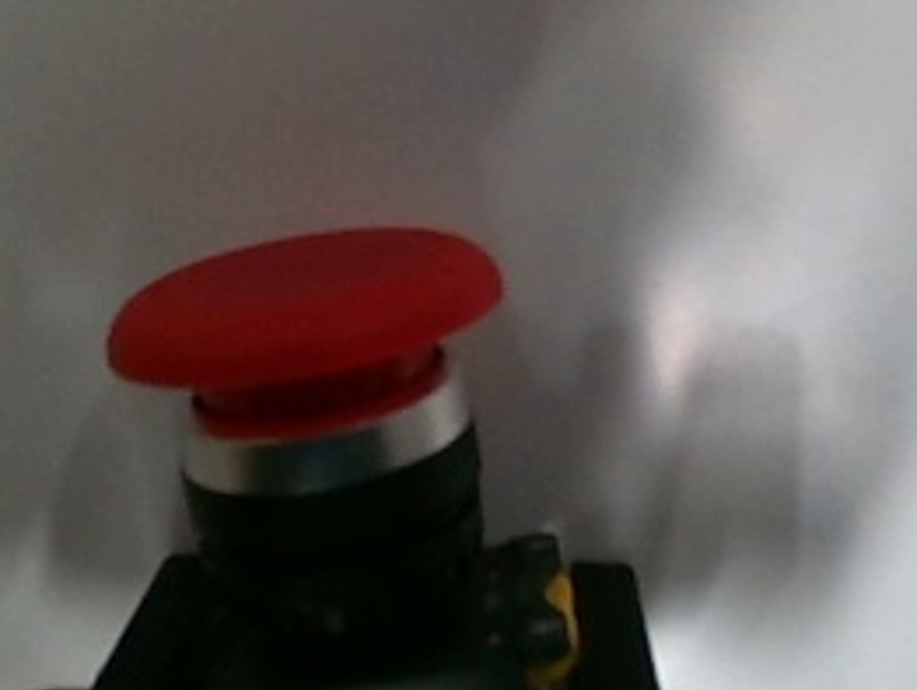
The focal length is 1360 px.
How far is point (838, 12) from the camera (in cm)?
15.3
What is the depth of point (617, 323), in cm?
15.6
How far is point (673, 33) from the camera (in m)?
0.153
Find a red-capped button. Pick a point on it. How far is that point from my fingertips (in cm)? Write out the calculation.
Where the fingertips would meet: at (406, 642), depth ≈ 16.4 cm
Red-capped button: at (264, 327), depth ≈ 12.9 cm
Forward = object depth - fingertip depth = 12.9 - 16.4 = -3.5 cm
Right of the fingertips ≈ -1.1 cm
Down from the fingertips ≈ -4.3 cm
Distance = √(forward² + right² + down²) = √((-3.5)² + (-1.1)² + (-4.3)²) = 5.7 cm
